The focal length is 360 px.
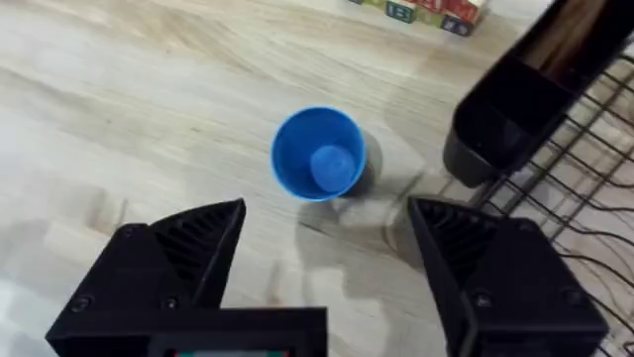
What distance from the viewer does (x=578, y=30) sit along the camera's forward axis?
26.0cm

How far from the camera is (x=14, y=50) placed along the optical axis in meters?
0.466

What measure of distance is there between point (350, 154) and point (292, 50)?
0.138 meters

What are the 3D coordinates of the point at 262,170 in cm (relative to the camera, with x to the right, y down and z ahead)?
(-6.5, -0.4, 39.9)

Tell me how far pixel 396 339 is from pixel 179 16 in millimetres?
439

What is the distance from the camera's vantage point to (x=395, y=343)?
358mm

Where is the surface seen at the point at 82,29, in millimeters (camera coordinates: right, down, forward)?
(-300, -182, 455)

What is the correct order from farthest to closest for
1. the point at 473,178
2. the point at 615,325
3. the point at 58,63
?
1. the point at 58,63
2. the point at 615,325
3. the point at 473,178

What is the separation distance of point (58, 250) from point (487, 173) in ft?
1.518

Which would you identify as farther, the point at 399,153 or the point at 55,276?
the point at 55,276

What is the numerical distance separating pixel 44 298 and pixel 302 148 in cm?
35.0

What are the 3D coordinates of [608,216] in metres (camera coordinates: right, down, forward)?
(0.274, 0.041, 0.344)

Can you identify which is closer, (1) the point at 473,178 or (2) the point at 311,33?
(1) the point at 473,178

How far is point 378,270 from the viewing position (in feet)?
1.210

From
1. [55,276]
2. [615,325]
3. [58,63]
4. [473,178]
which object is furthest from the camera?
[58,63]

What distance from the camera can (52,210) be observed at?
42.8cm

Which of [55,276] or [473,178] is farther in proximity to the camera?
[55,276]

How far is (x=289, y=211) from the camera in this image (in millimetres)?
389

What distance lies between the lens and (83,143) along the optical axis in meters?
0.434

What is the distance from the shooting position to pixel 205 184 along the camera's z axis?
406 mm

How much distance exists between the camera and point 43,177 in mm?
435

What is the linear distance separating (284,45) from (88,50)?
250 mm

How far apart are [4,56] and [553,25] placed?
24.18 inches
